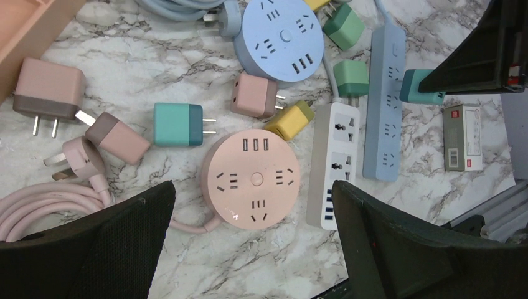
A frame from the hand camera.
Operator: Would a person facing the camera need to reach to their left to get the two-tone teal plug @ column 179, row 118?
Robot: no
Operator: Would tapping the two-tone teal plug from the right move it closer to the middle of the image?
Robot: no
